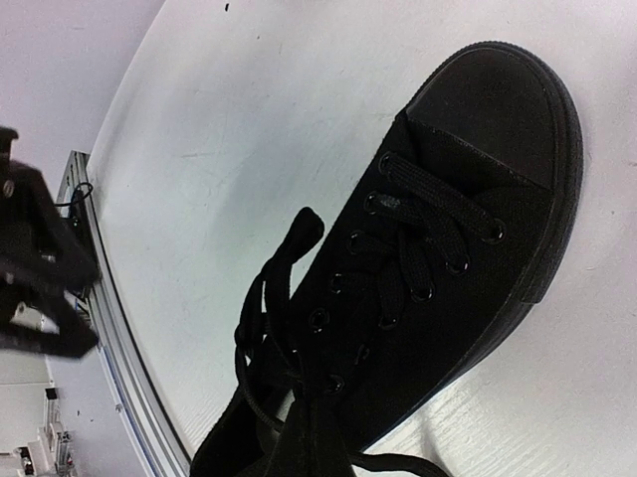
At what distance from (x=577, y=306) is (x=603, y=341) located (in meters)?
0.020

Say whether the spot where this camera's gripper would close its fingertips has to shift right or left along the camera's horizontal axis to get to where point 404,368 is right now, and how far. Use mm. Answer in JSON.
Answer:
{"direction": "right", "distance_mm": 33}

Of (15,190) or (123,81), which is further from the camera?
(123,81)

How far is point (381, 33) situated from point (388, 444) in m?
0.239

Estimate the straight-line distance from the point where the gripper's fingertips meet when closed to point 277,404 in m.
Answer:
0.037

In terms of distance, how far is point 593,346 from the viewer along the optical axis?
105mm

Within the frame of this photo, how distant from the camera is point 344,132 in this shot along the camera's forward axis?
19.5 cm

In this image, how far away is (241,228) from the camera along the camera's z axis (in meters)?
0.241

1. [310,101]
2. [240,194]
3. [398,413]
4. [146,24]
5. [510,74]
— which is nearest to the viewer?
[510,74]

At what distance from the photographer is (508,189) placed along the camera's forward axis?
99mm

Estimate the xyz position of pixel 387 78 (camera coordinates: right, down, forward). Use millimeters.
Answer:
(44, -93, 180)

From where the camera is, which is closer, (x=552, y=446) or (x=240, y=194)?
(x=552, y=446)

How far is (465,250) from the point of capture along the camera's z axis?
10.8 cm

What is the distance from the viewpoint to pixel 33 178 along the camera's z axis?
0.117 m

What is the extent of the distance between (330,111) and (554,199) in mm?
144

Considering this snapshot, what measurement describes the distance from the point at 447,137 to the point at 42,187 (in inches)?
6.60

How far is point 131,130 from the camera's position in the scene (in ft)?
1.339

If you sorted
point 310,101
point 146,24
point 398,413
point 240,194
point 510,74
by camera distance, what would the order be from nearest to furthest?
point 510,74, point 398,413, point 310,101, point 240,194, point 146,24

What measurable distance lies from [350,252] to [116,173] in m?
0.418

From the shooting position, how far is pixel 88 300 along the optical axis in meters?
0.425

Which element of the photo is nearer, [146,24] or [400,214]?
[400,214]

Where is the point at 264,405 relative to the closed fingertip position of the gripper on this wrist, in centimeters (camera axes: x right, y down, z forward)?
(-2.1, 1.5, 3.1)

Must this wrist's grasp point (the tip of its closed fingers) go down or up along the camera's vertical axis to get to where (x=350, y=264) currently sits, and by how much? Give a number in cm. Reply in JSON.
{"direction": "up", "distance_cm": 4.1}

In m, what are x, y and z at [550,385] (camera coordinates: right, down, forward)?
(0.104, 0.063, 0.114)

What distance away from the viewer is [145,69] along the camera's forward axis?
0.419 m

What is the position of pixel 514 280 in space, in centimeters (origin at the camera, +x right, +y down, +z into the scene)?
(7.0, 1.4, 10.4)

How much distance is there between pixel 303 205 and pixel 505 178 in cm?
12.9
